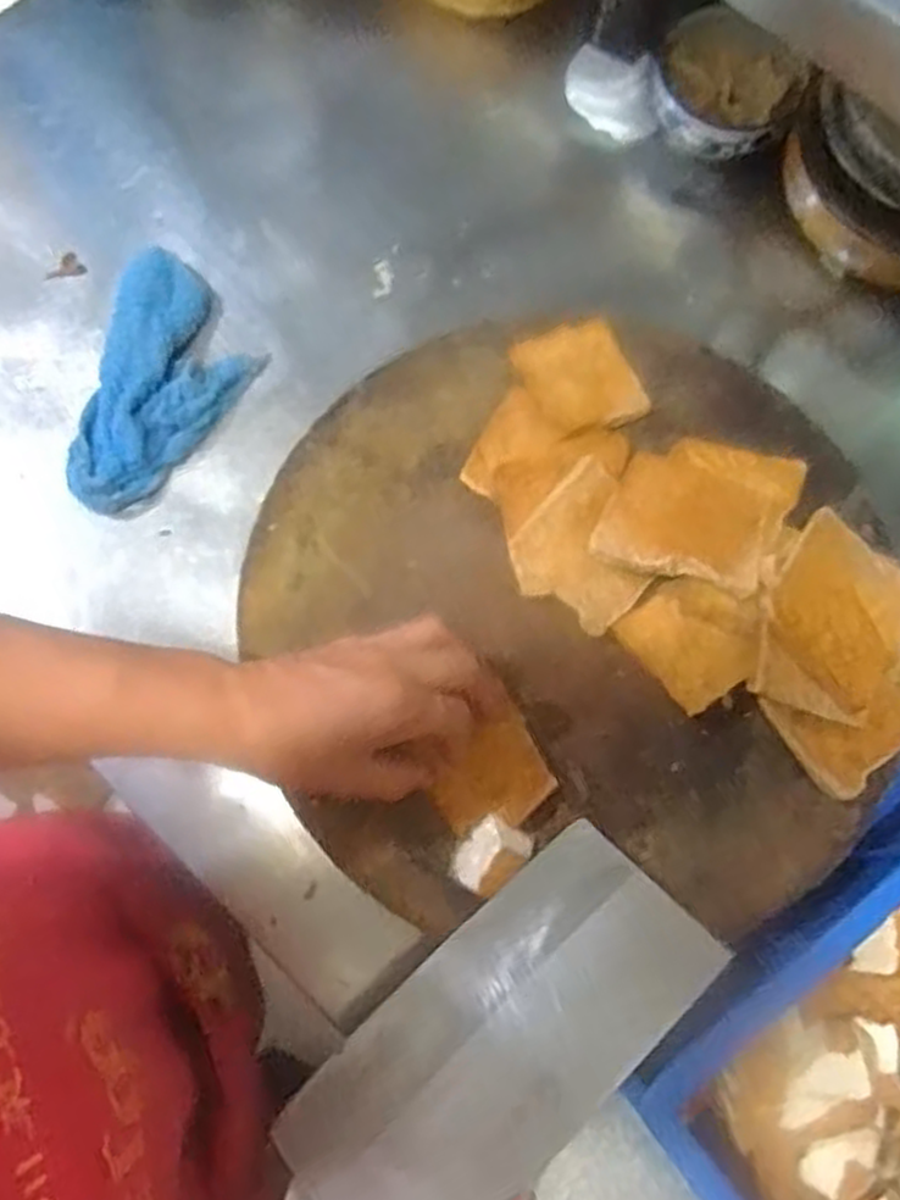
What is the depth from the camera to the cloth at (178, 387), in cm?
68.0
